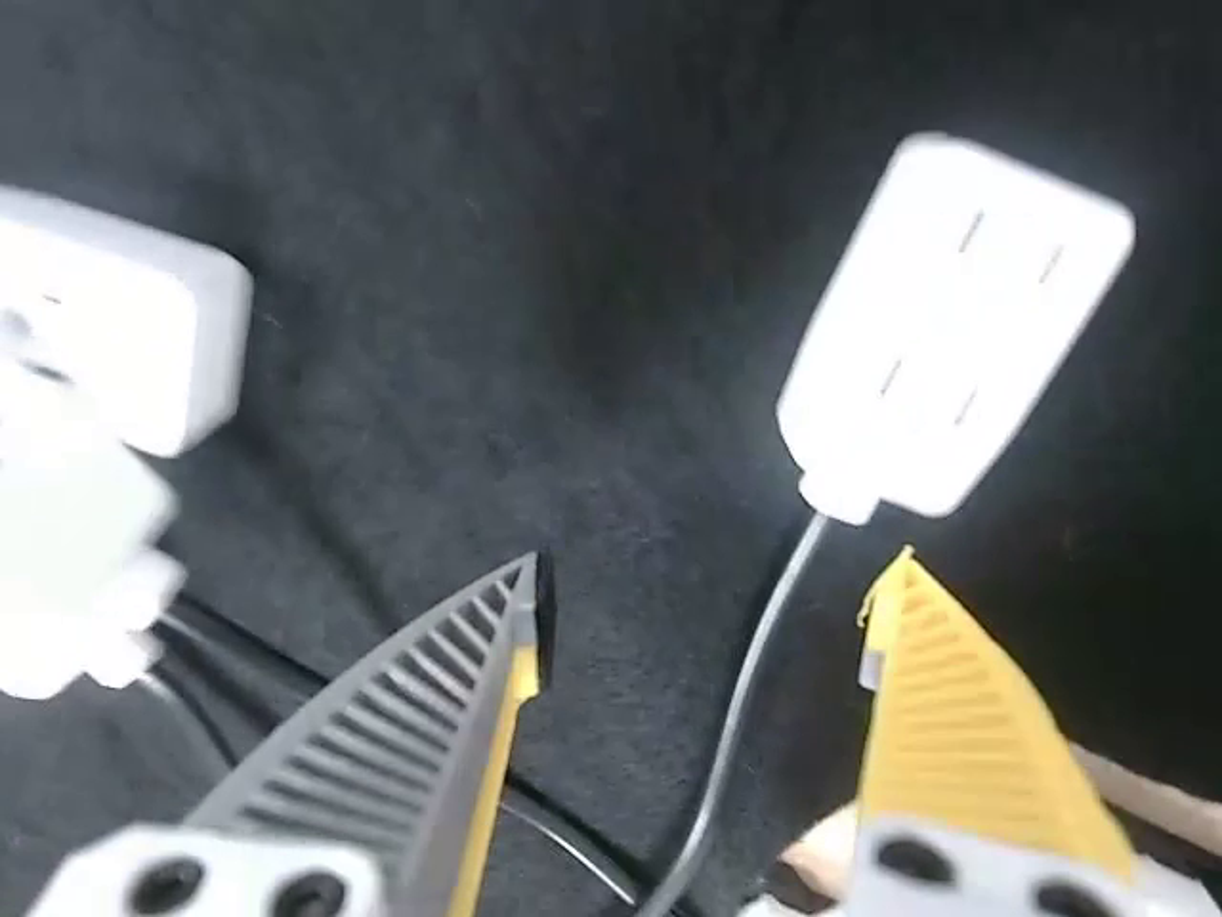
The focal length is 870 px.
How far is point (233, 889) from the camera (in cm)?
6.9
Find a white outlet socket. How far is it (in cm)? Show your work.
Location: (955, 354)
Edge pixels: (853, 524), (1029, 166)
Size in pixels = sqrt((1029 - 853)^2 + (524 - 166)^2) = 399 px
Physical size ≈ 5.5 cm
Distance from the camera = focal length * physical size / size in pixels = 870 * 5.5 / 399 = 12.0 cm
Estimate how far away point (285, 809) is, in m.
0.080
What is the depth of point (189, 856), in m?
0.072
